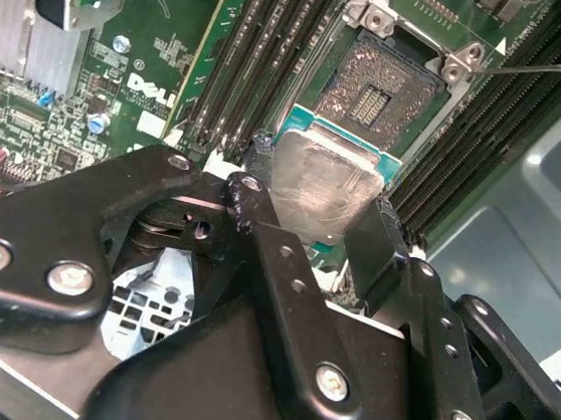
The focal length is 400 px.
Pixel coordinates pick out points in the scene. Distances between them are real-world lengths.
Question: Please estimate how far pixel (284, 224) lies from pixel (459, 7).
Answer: 5.0 inches

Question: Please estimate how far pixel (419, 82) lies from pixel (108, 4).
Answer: 5.6 inches

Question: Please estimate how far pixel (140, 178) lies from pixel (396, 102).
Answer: 5.9 inches

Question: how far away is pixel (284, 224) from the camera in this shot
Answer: 6.1 inches

